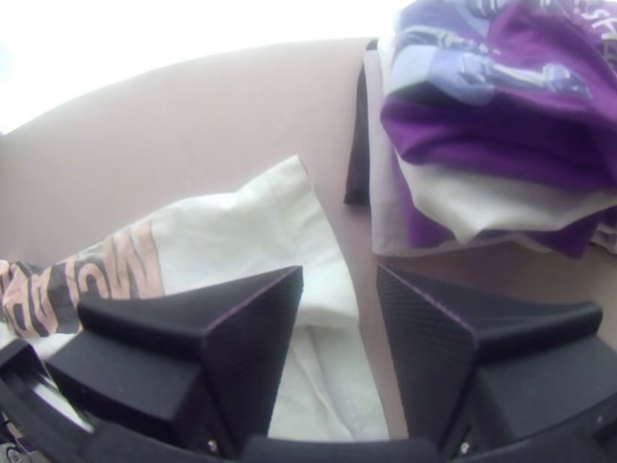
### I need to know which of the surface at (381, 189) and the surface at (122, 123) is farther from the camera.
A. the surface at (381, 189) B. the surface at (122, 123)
B

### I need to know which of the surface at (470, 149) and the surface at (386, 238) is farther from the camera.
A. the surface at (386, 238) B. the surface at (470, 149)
A

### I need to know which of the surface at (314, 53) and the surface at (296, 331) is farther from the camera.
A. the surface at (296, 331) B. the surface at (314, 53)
B

